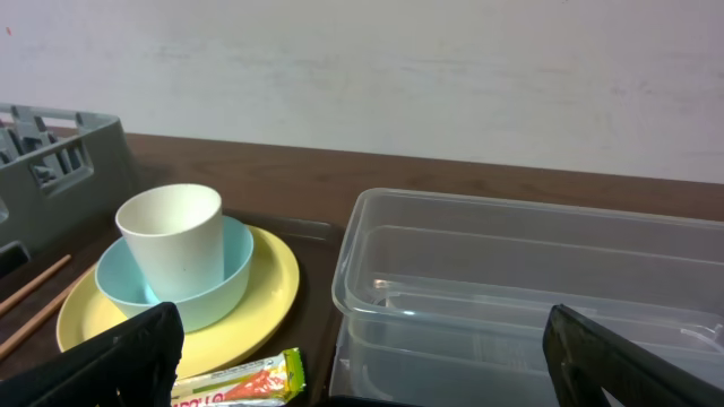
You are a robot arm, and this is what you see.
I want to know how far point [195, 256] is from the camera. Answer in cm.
About 27.3 cm
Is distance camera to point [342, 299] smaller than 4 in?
No
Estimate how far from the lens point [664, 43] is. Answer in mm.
About 476 mm
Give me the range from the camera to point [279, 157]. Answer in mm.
About 592 mm
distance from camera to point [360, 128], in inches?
About 23.5 in
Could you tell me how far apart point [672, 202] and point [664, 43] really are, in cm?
About 21.3 cm
